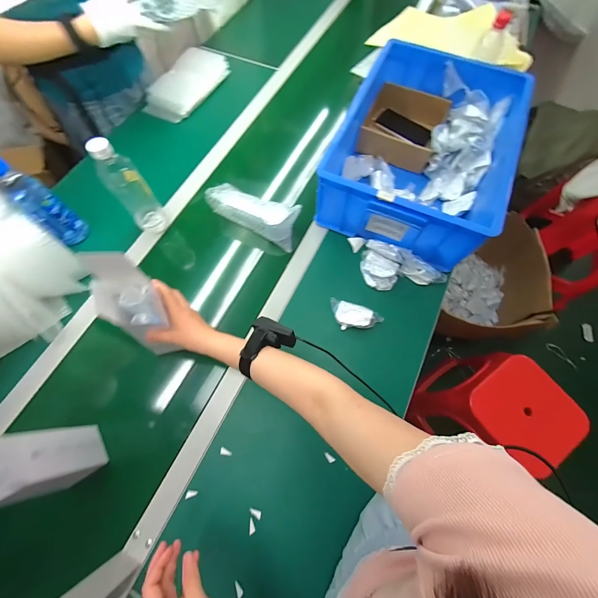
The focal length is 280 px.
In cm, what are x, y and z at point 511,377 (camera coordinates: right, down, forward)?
(64.2, 23.6, 85.7)

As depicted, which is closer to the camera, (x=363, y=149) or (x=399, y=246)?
(x=399, y=246)

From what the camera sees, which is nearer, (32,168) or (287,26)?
(32,168)

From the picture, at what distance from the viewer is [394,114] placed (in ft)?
2.66

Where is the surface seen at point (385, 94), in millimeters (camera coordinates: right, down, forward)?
(239, -568, 789)

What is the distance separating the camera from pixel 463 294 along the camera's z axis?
1270 millimetres

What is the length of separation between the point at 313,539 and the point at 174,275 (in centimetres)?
70.5

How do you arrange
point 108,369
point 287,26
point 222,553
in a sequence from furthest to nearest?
1. point 287,26
2. point 108,369
3. point 222,553

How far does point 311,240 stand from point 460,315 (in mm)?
908

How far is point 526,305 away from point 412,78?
2.840 feet

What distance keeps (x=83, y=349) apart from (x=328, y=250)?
1.956 feet

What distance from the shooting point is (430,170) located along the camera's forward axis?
2.304 feet

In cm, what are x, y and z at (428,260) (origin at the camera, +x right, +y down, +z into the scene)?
(28.4, -8.3, 62.3)

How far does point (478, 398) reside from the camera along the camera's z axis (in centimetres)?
84.1

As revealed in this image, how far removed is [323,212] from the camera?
2.116 ft

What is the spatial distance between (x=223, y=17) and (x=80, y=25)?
2.004 feet

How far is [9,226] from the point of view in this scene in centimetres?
52.6

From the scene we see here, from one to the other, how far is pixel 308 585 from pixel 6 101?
1.58m

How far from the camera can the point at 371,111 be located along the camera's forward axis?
0.81 meters

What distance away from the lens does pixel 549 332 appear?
136.3cm

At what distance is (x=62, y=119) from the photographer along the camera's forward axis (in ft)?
2.41

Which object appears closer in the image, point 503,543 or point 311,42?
point 503,543

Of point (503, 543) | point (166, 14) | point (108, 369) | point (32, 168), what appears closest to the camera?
point (503, 543)
